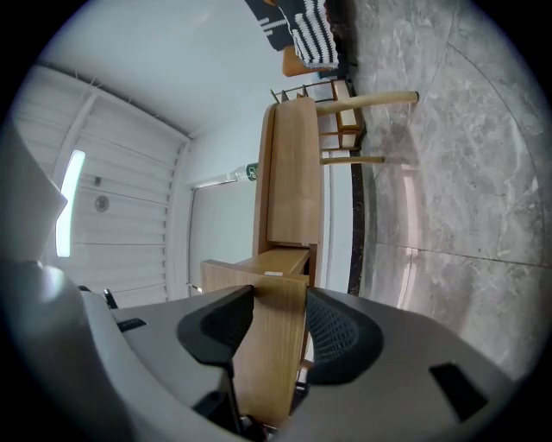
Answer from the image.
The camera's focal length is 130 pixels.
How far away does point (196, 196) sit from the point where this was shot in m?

~2.3m

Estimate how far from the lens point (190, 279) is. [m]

~2.1m

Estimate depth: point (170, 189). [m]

~2.2m

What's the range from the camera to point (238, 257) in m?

~1.7m

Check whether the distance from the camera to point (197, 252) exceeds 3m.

no

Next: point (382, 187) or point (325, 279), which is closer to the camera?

point (382, 187)

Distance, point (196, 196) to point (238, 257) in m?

~1.5m

